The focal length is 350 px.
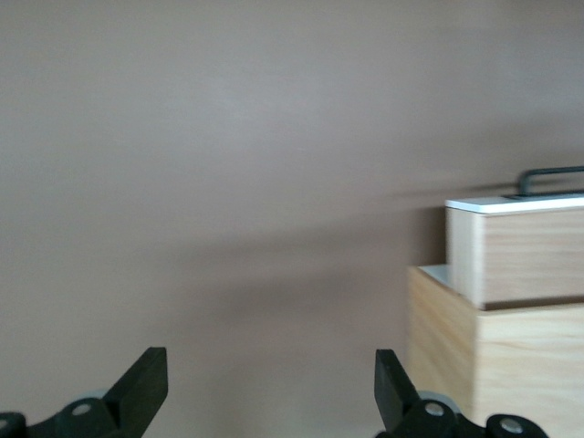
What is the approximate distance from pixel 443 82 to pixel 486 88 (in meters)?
0.073

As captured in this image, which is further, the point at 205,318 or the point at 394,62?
the point at 205,318

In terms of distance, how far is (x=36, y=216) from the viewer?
0.522 meters

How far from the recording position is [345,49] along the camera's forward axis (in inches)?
20.47

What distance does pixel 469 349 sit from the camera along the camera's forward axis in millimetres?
414

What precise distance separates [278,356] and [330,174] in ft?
1.025

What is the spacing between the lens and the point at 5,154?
504mm

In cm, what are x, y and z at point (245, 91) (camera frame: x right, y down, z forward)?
(-7.3, -19.3, 51.8)

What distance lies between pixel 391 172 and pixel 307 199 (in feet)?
0.455

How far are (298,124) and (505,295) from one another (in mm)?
362

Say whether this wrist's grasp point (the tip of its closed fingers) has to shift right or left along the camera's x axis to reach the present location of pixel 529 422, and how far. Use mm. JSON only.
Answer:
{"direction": "right", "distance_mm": 74}

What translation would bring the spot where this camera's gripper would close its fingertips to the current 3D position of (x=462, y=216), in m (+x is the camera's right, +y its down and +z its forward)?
(0.219, -0.070, 0.275)

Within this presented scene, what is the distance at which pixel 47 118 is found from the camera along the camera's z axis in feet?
1.642

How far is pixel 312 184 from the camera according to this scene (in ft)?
1.813

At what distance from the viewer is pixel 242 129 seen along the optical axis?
528mm

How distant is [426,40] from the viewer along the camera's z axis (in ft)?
1.733

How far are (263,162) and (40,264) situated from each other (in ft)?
1.221

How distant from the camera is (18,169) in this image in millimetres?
509

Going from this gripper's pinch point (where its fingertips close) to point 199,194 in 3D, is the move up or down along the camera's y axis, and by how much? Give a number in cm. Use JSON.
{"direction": "up", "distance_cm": 10.5}

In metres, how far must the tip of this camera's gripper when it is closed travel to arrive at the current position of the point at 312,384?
0.493

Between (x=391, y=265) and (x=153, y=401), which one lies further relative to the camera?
(x=391, y=265)

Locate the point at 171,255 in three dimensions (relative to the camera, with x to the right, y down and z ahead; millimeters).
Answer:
(-193, 51, 550)

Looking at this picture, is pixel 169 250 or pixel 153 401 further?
pixel 169 250

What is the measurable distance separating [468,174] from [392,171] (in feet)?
0.421

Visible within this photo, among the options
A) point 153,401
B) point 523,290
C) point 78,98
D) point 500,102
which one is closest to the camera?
point 153,401

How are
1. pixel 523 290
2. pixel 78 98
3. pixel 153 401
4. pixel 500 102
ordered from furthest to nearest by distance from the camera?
pixel 500 102
pixel 78 98
pixel 523 290
pixel 153 401

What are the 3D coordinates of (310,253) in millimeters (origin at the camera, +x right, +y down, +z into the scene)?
(25, 49, 570)
